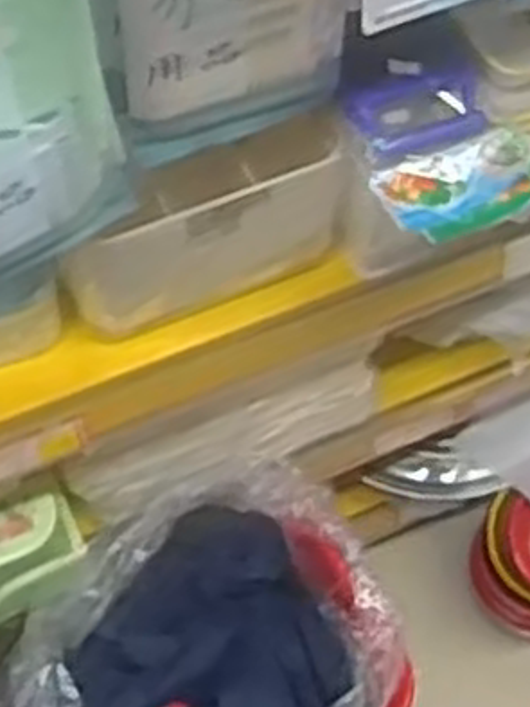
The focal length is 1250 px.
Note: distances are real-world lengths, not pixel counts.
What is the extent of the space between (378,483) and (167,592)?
41.1 centimetres

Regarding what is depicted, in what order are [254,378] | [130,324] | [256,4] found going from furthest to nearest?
[254,378], [130,324], [256,4]

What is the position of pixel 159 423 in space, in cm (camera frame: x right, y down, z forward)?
(-8.7, 5.6, 104.8)

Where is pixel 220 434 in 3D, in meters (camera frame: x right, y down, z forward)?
(-0.038, 0.069, 1.098)

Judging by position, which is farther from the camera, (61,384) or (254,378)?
(254,378)

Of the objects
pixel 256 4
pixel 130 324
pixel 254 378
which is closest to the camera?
pixel 256 4

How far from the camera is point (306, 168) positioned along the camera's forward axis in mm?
849

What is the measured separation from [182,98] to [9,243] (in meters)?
0.13

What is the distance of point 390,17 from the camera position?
2.267 ft

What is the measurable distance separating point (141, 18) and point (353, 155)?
0.710ft

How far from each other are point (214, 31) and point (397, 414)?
0.63 meters

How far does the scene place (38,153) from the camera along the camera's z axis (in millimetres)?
655

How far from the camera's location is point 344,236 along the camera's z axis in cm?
92.8

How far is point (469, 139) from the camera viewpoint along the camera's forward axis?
2.754ft

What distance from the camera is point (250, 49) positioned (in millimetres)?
714

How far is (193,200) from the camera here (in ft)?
2.71

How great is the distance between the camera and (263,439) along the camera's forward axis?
114.4cm

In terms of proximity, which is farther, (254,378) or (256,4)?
(254,378)

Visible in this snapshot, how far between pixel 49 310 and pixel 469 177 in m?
0.31

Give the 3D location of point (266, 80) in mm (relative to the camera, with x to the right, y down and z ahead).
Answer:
(1, -166, 750)

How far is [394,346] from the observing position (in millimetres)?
1192

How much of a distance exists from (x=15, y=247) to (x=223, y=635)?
19.49 inches

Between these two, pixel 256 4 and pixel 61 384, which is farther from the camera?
pixel 61 384
